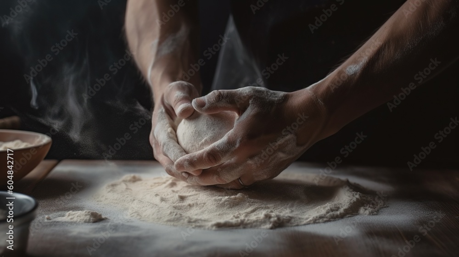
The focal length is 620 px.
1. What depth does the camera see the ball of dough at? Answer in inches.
Measured from the camera, the ball of dough is 30.7 inches away.
